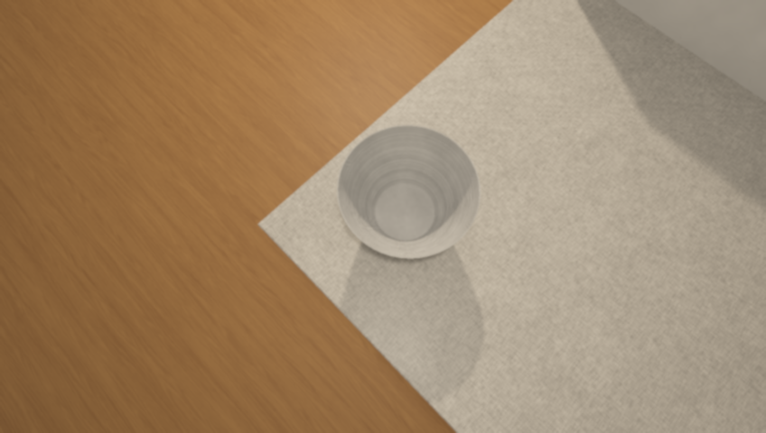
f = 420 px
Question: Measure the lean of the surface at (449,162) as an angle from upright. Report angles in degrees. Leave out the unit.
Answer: 26

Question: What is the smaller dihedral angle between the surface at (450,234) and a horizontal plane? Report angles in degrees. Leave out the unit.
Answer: 65

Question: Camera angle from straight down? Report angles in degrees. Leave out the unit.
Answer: 18

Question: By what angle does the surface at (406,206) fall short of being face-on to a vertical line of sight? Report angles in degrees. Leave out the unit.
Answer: 0

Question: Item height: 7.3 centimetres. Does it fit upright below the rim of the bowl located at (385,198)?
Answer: yes

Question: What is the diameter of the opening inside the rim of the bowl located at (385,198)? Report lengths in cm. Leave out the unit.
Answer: 22.5

